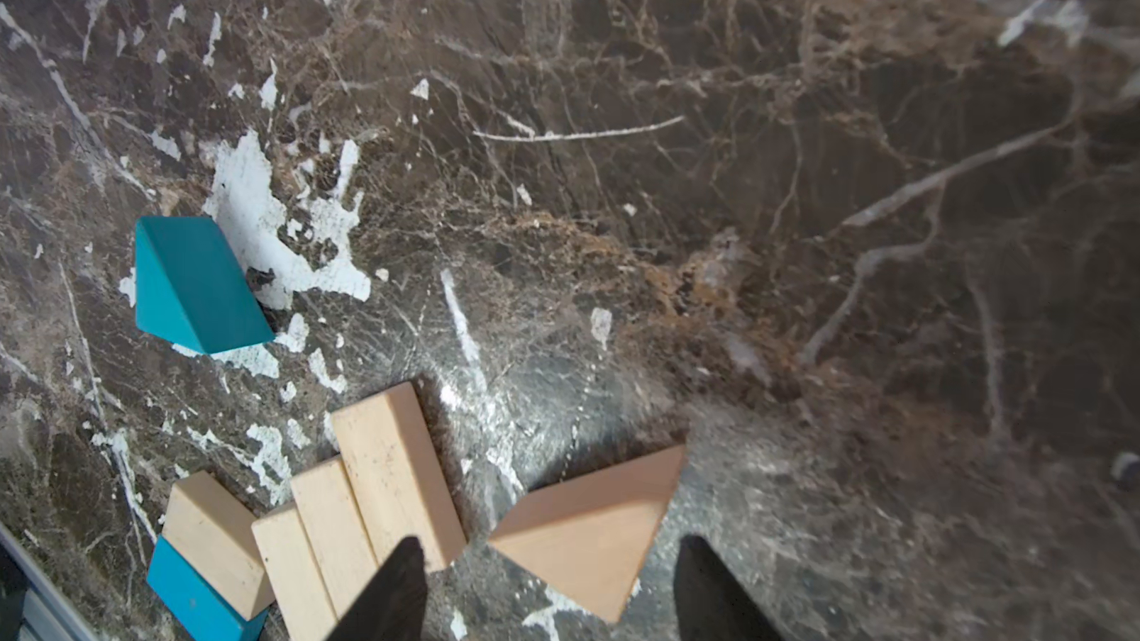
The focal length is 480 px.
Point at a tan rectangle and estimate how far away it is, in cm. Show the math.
Position in the image: (404, 497)
Edge pixels: (356, 499), (441, 469)
Apparent size = sqrt((441 - 356)**2 + (499 - 469)**2) = 90 px
True size ~ 3.2 cm
Distance = focal length * true size / apparent size = 480 * 3.2 / 90 = 17.1 cm
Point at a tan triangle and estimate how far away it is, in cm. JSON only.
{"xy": [578, 532], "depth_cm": 12.5}
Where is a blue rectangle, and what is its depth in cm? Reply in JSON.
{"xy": [223, 633], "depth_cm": 21.0}
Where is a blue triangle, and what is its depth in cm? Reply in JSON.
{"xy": [195, 299], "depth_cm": 18.0}
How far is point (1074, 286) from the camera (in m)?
0.11
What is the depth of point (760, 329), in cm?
13.1
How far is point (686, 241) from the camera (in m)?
0.14
